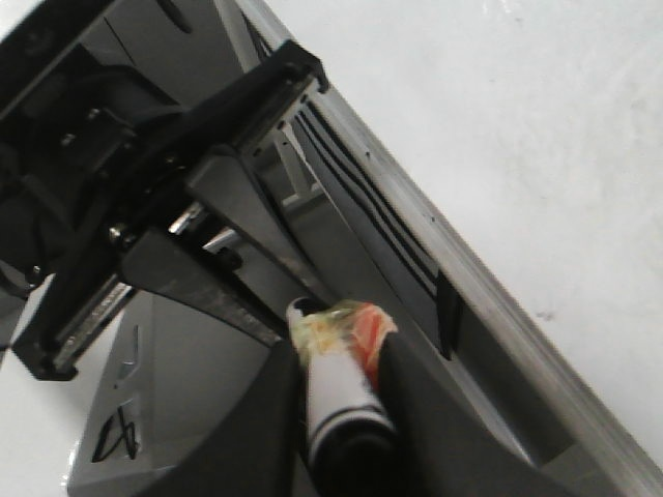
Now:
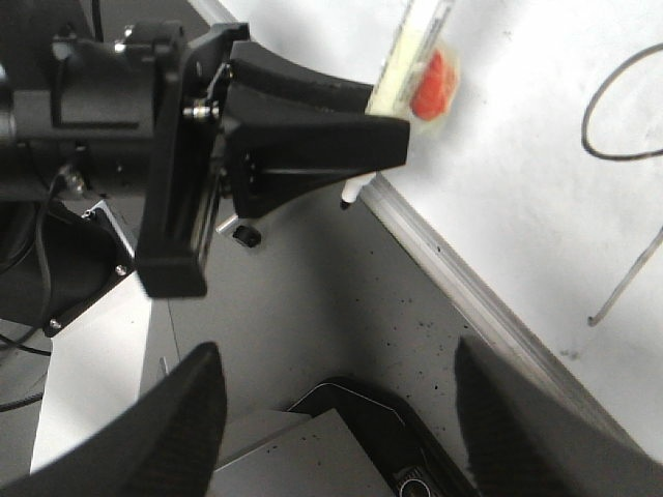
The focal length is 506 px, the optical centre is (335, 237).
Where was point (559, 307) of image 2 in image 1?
[540, 270]
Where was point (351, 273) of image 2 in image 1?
hidden
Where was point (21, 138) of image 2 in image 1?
moved
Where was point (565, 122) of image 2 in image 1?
[564, 96]
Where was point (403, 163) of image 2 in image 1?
moved
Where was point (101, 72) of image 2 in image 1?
moved
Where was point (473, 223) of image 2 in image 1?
[469, 193]
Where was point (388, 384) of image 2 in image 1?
hidden
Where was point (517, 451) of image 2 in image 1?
on the gripper
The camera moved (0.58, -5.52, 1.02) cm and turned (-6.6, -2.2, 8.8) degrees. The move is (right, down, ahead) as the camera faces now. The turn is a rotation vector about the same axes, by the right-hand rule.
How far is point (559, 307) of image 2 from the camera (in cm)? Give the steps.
Match in image 1: (540, 270)
Lens distortion: small
With the camera's turn undone = (540, 270) rotated by (6.6, 2.2, -8.8) degrees = (562, 178)
Shift in y = 178 − 307 = -129 px
Pixels from centre = 178 − 237 = -59 px
Depth = (focal length × move down − pixels from centre × move ahead) ÷ shift = (506 × (-5.52) − (-59) × 1.02) ÷ (-129) = (-2793.12 − (-60.18)) ÷ (-129) = -2732.94 ÷ (-129) = 21.2 cm
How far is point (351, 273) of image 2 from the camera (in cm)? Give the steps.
Match in image 1: hidden, so can't triangulate
Depth ≈ 115.8 cm
